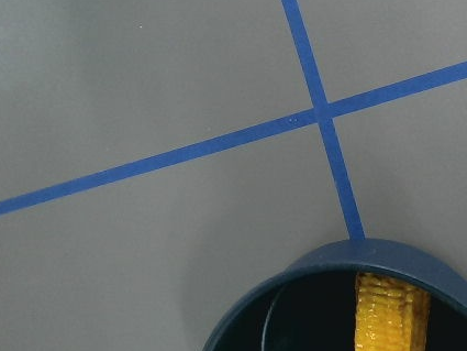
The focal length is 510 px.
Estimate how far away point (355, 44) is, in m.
0.332
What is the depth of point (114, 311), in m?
0.370
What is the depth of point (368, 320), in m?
0.292
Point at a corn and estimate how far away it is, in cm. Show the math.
Position in the image: (392, 306)
Endpoints: (356, 326), (425, 328)
Size in pixels = √((425 - 356)² + (328 - 326)²) = 69 px
Actual size ≈ 4.0 cm
Distance from the camera = focal length × actual size / size in pixels = 510 × 4.0 / 69 = 29.6 cm
